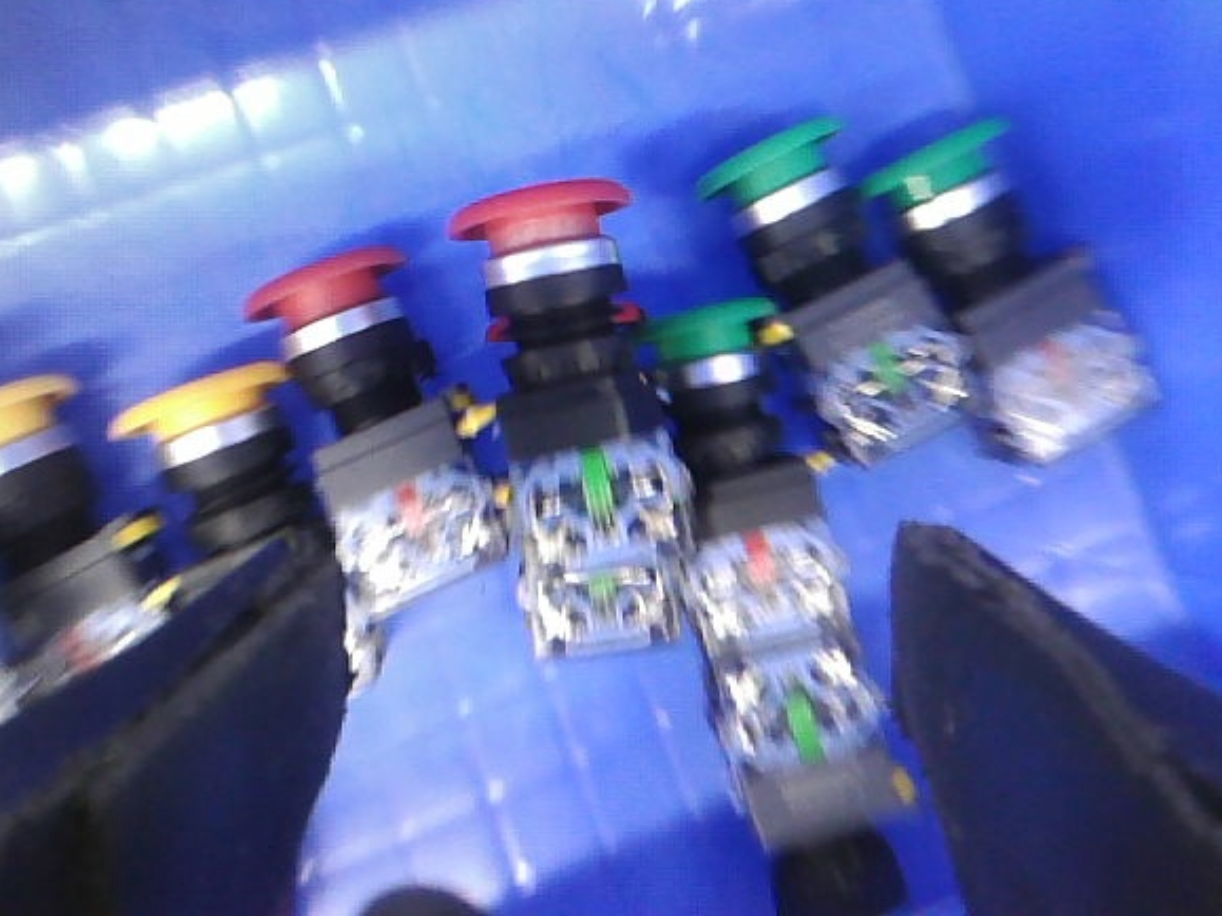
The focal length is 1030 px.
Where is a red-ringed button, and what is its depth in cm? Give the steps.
Location: (332, 283)
Opposite edges: (246, 318), (406, 258)
Size in pixels = √((406 - 246)² + (318 - 258)²) = 171 px
Real size ≈ 3.7 cm
Distance from the camera = focal length · real size / size in pixels = 1030 · 3.7 / 171 = 22.3 cm
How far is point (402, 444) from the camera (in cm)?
22.6
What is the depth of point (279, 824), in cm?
9.9
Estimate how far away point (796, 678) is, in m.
0.229
